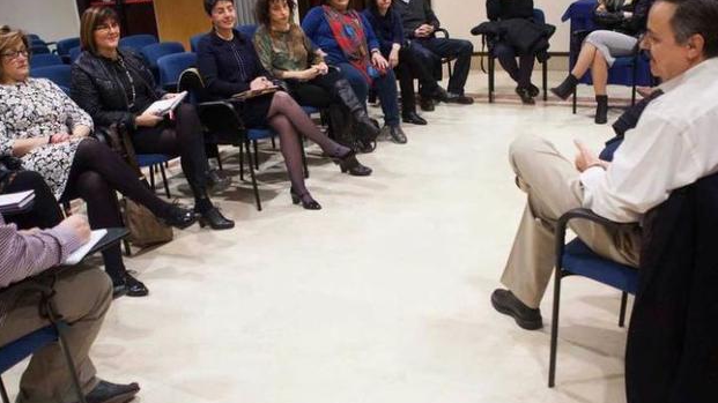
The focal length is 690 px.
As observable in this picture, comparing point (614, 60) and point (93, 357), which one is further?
point (614, 60)

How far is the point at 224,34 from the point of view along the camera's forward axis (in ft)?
13.3

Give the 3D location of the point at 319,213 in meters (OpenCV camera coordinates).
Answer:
(-0.21, 0.06, 3.77)

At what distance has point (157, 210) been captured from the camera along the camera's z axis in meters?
3.17

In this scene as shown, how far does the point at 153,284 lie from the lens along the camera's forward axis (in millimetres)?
3094

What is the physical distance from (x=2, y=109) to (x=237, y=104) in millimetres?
1269

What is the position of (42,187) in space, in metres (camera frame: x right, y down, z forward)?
(-1.18, -0.05, 2.59)

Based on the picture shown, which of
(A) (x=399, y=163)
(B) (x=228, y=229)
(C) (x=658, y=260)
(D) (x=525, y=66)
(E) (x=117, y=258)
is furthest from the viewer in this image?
(D) (x=525, y=66)

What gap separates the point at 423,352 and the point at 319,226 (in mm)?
1333

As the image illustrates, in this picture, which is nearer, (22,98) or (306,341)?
(306,341)

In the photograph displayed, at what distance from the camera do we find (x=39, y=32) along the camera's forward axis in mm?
10514

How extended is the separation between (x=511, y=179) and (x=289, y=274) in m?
1.57

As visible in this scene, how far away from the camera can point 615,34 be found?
503 centimetres

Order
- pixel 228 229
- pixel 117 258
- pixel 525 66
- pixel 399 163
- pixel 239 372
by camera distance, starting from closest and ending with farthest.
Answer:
pixel 239 372
pixel 117 258
pixel 228 229
pixel 399 163
pixel 525 66

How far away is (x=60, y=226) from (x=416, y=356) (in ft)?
3.94

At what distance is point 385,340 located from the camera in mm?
2470

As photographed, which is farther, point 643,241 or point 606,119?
point 606,119

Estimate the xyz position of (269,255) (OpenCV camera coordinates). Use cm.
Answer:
(-42, 25, 328)

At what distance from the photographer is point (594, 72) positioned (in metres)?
5.01

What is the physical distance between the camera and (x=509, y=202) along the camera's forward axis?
3631 mm

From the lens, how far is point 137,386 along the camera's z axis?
7.41 ft

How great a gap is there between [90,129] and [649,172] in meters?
2.59

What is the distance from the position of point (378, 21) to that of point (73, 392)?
3958 mm
